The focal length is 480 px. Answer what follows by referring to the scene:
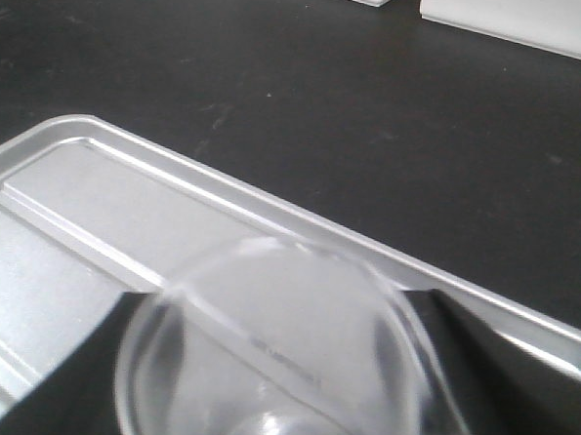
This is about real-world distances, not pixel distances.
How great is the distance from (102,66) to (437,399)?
0.259 m

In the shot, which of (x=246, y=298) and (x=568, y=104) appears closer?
(x=246, y=298)

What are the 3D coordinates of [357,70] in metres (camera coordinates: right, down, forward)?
(0.040, -0.087, 0.281)

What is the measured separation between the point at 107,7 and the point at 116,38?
56 mm

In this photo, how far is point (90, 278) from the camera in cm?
15.8

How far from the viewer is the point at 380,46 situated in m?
0.305

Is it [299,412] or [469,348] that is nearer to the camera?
[469,348]

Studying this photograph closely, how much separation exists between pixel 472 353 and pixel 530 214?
5.10 inches

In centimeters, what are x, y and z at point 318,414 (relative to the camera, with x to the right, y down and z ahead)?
(0.9, 6.2, 15.4)

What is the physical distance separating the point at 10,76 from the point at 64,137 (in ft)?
0.270

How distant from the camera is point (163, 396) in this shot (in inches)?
3.73

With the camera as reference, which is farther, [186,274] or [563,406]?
[186,274]

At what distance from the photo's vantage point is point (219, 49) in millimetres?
296

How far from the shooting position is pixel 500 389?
0.251ft

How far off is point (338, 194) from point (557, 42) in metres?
0.163

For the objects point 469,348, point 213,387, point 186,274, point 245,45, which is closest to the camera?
point 469,348

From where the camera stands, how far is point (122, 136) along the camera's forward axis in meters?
0.216

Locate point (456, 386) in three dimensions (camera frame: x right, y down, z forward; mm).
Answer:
(28, 29, 85)

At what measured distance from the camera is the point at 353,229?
0.611ft

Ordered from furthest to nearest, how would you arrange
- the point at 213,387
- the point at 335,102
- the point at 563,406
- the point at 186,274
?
the point at 335,102, the point at 186,274, the point at 213,387, the point at 563,406

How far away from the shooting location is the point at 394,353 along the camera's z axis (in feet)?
0.356

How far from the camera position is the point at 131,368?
0.085 m

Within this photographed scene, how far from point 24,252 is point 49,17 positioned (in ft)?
0.755
